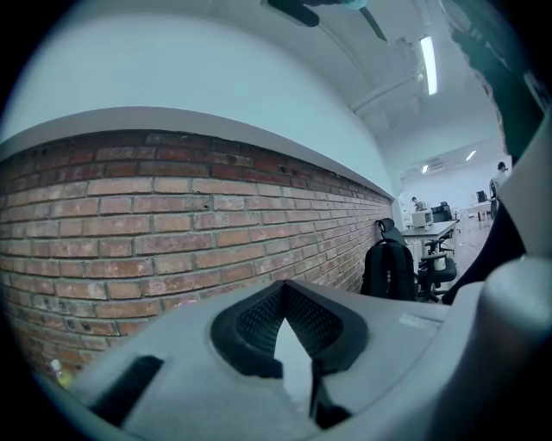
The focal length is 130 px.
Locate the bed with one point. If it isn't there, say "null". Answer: null
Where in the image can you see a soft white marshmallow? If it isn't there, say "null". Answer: null
distance camera the spot at pixel (226, 278)
Write numbers in words. Answer: thirty-eight centimetres
Of the two, the spot at pixel (363, 139) and the brick wall at (173, 216), which one is farther back? If it isn't there, say "null". Answer: the spot at pixel (363, 139)
